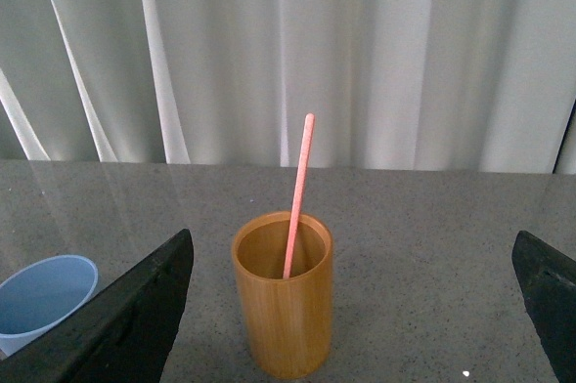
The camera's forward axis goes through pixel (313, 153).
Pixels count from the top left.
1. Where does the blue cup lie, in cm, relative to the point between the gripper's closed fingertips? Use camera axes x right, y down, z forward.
-24.8, 10.3, 24.1
